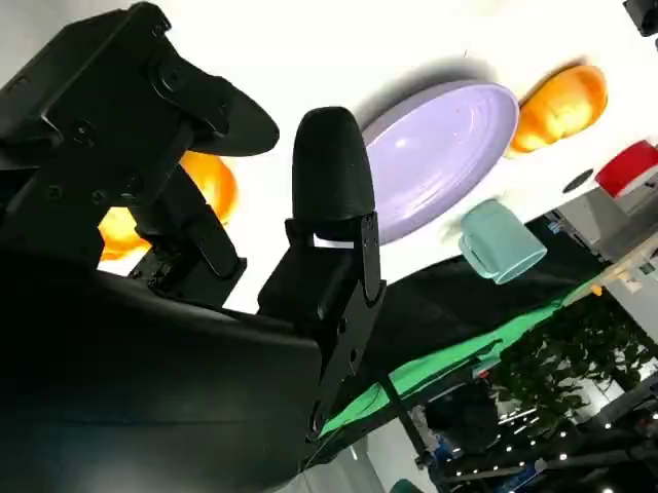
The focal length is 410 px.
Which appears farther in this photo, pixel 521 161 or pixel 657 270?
pixel 657 270

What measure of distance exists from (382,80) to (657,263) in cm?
225.4

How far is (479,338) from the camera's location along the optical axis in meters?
0.96

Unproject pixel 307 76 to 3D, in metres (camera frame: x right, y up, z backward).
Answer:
(-0.012, 0.099, -0.227)

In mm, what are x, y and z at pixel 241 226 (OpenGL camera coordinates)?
(-67, 18, -308)

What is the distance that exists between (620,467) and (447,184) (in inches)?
197.39

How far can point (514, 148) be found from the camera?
0.39 meters

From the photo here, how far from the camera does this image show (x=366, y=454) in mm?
1564

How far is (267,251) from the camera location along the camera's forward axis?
0.36 m

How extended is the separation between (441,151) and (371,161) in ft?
0.27

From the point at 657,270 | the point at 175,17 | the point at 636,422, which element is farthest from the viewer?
the point at 636,422

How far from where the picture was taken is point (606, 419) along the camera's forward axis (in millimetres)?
3927

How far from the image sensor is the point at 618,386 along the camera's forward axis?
3.47m

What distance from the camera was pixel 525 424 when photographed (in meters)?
4.04

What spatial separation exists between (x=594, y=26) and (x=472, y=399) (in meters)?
3.38

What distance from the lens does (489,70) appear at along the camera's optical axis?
305 mm

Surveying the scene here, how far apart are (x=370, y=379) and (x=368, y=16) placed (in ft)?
2.54

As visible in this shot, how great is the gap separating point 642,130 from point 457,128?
444 millimetres

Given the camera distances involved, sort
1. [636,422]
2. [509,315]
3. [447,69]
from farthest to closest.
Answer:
[636,422]
[509,315]
[447,69]

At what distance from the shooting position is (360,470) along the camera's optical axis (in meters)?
1.53

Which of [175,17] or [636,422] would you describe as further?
[636,422]

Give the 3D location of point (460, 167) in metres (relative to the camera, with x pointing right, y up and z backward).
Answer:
(0.129, 0.082, -0.397)

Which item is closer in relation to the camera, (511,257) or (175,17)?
(175,17)
